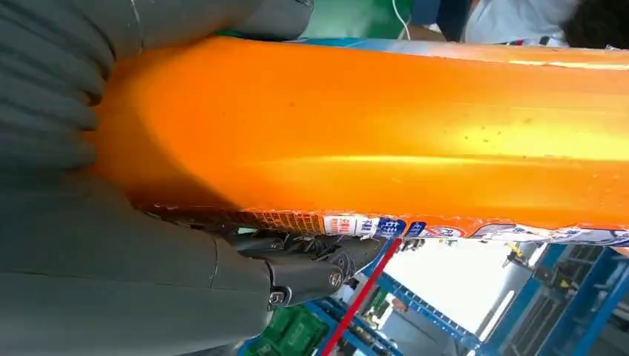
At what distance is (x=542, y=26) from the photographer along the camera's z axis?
2.617 ft

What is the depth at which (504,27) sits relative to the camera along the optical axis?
873mm
